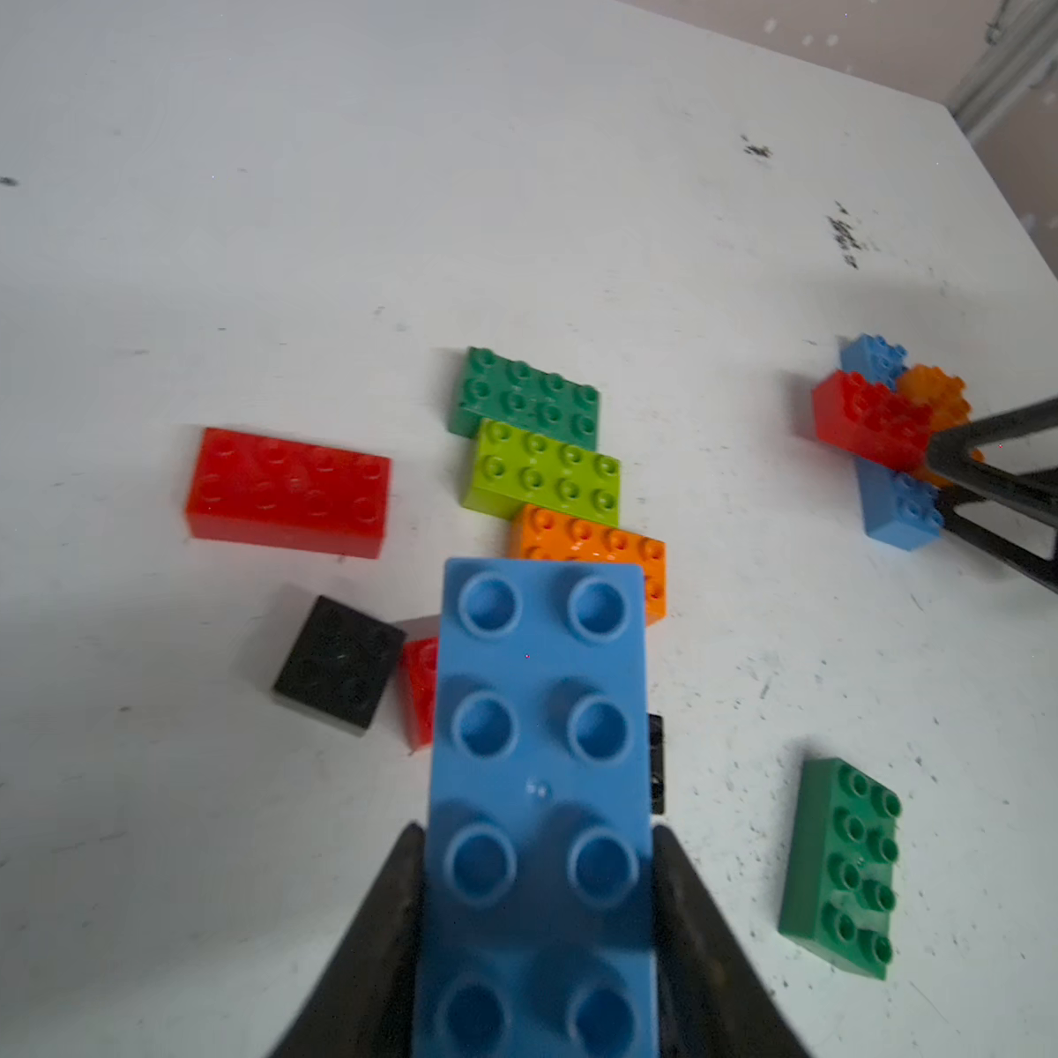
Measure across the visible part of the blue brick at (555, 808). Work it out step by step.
Physical size ≈ 3.1 cm
Opposite edges: (430, 808), (649, 808)
Size in the image = 649 − 430 = 219 px
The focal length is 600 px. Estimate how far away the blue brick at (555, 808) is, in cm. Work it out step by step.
Depth = focal length × physical size ÷ size in the image = 600 × 3.1 ÷ 219 = 8.5 cm
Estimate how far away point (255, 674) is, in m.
0.196
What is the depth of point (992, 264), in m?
0.523
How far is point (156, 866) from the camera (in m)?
0.168
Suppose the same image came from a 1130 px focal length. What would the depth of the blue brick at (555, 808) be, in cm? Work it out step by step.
Depth = focal length × physical size ÷ size in the image = 1130 × 3.1 ÷ 219 = 16.0 cm
